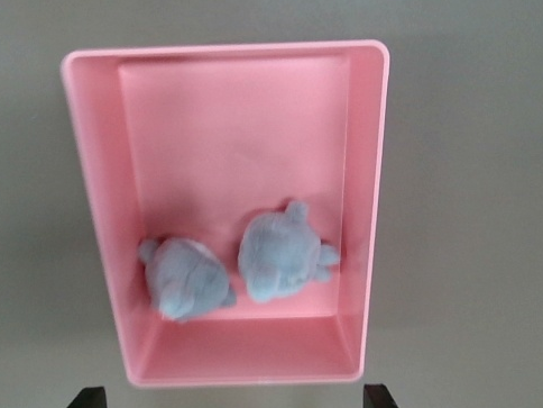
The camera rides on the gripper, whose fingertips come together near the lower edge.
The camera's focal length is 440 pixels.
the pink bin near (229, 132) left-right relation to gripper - left
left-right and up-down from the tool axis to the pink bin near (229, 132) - left 2.1 cm, up 13.0 cm
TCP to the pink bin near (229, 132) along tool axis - 28.8 cm
